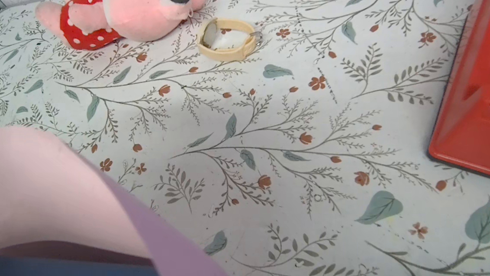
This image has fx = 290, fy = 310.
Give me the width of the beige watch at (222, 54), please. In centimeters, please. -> 6.8
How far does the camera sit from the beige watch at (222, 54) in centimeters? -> 32.0
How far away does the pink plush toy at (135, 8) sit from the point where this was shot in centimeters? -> 33.0
